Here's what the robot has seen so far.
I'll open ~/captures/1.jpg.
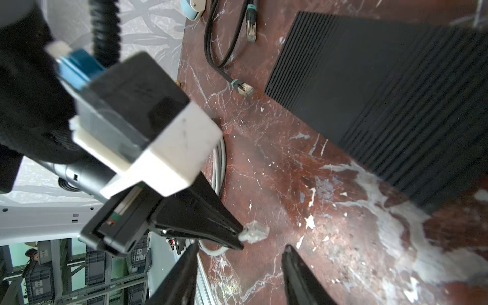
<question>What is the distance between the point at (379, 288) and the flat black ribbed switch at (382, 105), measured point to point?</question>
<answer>105 mm</answer>
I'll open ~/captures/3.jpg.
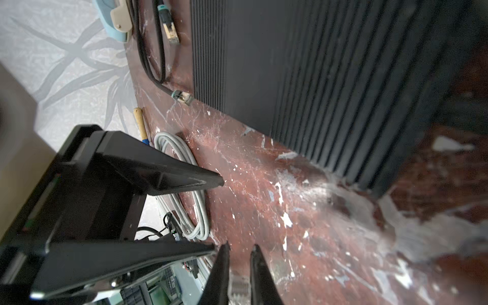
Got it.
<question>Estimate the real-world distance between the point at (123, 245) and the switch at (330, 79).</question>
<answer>I get 118 mm.</answer>
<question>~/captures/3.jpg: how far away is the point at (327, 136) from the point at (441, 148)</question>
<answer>Estimated: 39 mm.</answer>
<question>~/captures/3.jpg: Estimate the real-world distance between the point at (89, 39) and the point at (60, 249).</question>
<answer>Straight line: 658 mm.</answer>
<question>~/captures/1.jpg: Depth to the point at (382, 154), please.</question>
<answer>The point at (382, 154) sits about 89 mm away.</answer>
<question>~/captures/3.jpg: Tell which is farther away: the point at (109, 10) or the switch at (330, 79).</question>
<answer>The point at (109, 10), by depth.</answer>
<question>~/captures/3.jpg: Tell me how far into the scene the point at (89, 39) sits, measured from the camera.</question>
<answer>Depth: 507 mm.</answer>
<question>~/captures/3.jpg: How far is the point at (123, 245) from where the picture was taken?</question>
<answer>I'd estimate 89 mm.</answer>
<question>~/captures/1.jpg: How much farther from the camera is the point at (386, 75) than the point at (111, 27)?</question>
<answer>Estimated 26 mm.</answer>
